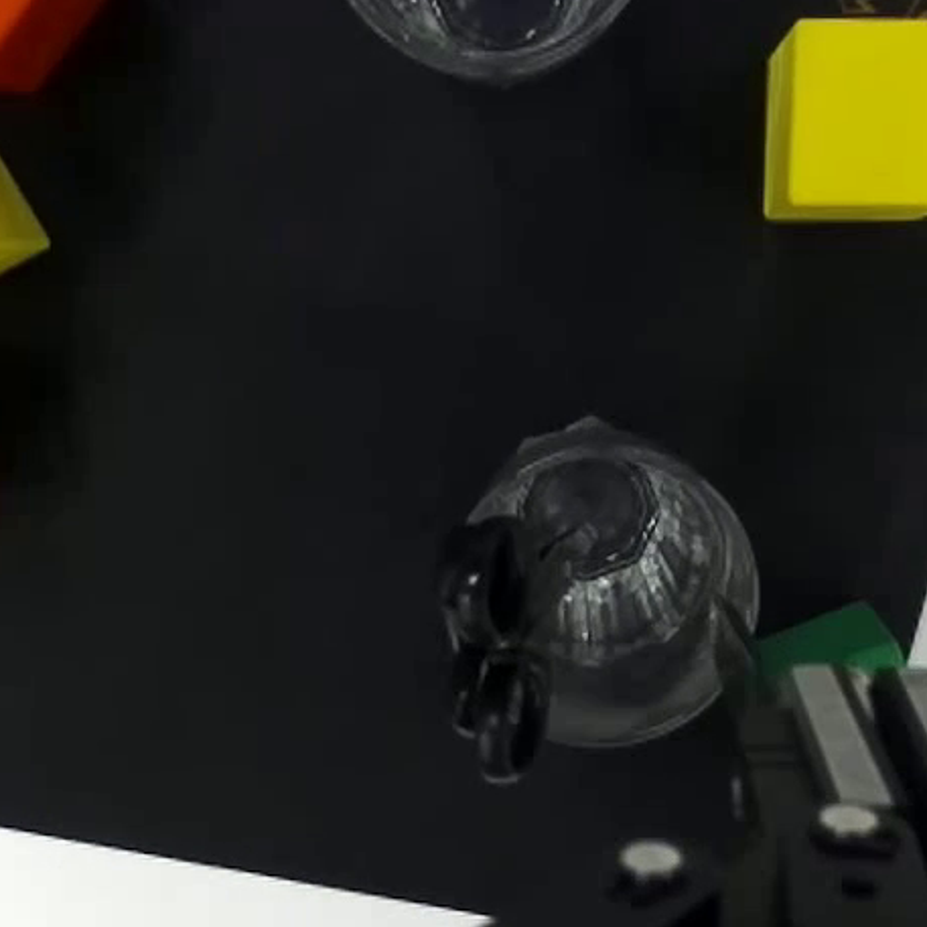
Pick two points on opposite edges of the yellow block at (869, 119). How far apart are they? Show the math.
Physical size ≈ 5.3 cm
Edges: (867, 220), (872, 19)
Size in pixels = sqrt((872 - 867)^2 + (220 - 19)^2) = 201 px
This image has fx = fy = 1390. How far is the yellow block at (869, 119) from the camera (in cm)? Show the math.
Distance from the camera = focal length * physical size / size in pixels = 1390 * 5.3 / 201 = 36.7 cm
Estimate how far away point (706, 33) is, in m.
0.43
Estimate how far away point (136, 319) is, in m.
0.44
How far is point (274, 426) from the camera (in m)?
0.45
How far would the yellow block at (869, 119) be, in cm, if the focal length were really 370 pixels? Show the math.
Distance from the camera = focal length * physical size / size in pixels = 370 * 5.3 / 201 = 9.8 cm
